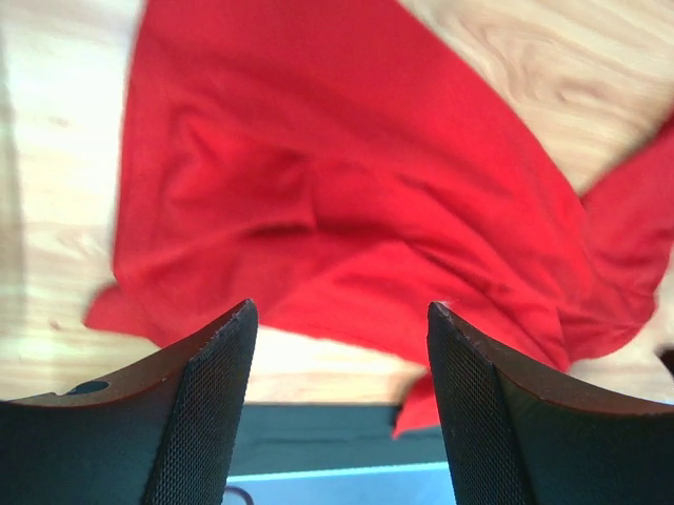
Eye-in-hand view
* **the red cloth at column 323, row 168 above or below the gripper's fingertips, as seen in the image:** Above.
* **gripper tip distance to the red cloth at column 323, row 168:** 17.0 cm.
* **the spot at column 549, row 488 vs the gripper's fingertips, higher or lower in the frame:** Lower.
